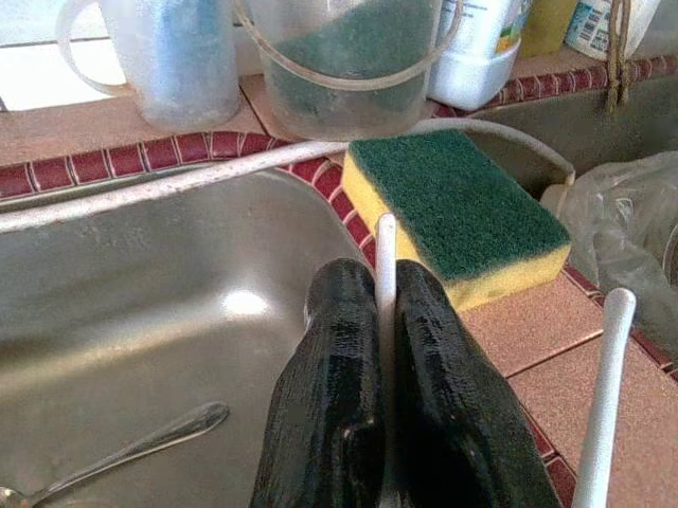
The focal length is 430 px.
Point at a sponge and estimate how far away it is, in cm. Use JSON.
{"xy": [471, 224], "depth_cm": 18.6}
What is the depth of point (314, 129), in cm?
23.9
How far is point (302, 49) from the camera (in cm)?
21.5
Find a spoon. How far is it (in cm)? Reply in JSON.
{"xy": [206, 417], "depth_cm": 29.7}
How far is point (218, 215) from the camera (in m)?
0.268
